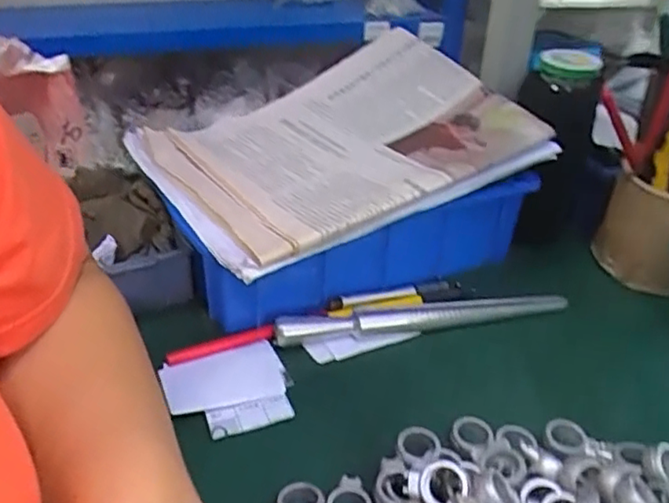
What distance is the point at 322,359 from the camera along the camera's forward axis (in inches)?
18.54

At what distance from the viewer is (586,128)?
0.57 m

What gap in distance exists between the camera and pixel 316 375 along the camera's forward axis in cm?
45.7

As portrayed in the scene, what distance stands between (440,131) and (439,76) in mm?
88

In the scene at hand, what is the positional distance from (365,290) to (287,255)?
12.1cm

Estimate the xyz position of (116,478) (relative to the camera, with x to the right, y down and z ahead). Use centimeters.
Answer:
(-8.2, 8.5, 23.6)

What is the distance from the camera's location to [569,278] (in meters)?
0.58

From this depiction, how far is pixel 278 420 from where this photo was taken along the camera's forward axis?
0.41 meters

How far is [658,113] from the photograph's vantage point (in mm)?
492

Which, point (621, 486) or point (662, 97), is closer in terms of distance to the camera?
point (621, 486)

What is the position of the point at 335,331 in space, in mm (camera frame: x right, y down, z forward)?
(1, 60, 471)

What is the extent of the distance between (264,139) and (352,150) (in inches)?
3.09

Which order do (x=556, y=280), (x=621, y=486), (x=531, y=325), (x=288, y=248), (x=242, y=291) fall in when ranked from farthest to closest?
(x=556, y=280), (x=531, y=325), (x=242, y=291), (x=288, y=248), (x=621, y=486)

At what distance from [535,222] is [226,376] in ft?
1.01

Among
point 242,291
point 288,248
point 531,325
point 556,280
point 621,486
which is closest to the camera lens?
point 621,486

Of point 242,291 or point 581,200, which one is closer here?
point 242,291

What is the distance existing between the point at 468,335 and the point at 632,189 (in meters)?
0.19

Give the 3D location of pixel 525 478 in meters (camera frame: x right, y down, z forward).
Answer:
(0.110, 0.130, 0.362)

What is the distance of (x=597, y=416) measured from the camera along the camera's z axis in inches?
19.60

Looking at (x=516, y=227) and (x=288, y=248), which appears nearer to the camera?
(x=288, y=248)

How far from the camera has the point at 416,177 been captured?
47.7cm

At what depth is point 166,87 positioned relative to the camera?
239.5 cm

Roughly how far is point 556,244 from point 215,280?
315 mm
